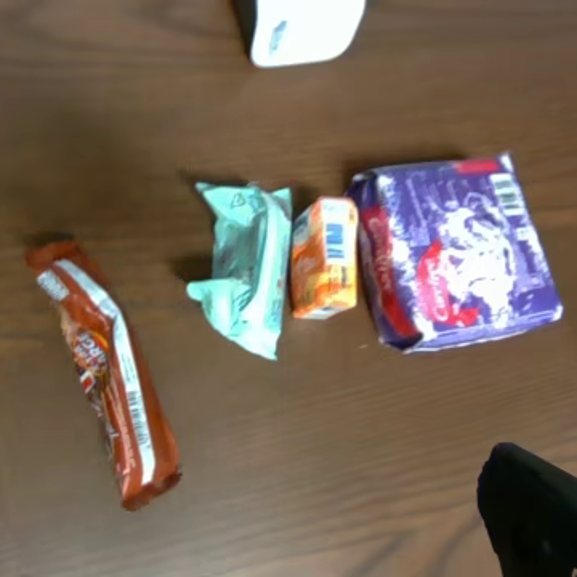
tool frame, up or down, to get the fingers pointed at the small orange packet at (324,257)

down

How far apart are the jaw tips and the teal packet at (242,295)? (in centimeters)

23.3cm

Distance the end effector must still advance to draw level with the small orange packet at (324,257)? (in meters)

0.238m

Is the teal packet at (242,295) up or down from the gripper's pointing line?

down

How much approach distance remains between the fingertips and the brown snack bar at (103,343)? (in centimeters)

20.2cm

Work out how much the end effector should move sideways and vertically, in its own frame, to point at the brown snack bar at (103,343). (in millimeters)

78mm to the left and 98mm down

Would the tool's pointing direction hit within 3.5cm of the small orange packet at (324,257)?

no

